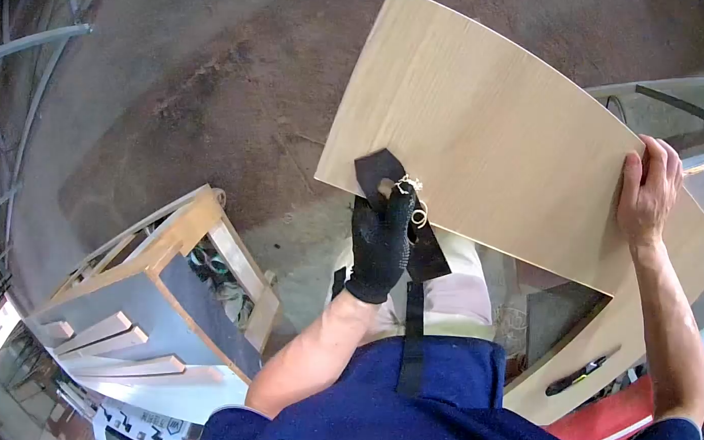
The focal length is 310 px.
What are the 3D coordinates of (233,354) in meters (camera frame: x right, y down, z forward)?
(-0.266, 0.289, 0.606)

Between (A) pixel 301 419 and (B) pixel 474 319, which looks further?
(B) pixel 474 319

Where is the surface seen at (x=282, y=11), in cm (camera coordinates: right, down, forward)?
(-27.0, -72.5, 90.7)

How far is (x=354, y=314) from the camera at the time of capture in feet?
1.143

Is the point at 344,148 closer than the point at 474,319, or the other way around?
the point at 344,148

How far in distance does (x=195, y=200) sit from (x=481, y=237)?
3.142 ft

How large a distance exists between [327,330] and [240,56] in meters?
1.083

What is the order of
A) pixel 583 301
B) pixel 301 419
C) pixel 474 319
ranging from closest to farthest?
pixel 301 419
pixel 583 301
pixel 474 319

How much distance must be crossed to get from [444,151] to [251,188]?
1127 mm

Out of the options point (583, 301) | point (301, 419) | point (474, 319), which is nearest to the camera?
point (301, 419)

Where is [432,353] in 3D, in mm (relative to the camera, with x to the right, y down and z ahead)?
(126, 221, 467)

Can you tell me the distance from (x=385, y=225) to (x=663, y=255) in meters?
0.361

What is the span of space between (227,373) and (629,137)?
2.680ft

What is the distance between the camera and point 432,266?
0.369 meters

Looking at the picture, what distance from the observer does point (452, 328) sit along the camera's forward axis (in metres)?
0.510

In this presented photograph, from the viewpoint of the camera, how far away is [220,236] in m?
1.117

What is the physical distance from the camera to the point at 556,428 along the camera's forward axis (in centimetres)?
102.1

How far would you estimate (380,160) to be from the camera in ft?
1.022

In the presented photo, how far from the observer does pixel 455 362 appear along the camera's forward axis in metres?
0.457

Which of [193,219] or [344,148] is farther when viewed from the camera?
[193,219]

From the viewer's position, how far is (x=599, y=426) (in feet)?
3.188

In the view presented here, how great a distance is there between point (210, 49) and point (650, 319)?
1457mm

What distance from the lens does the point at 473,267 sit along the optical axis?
0.635 m
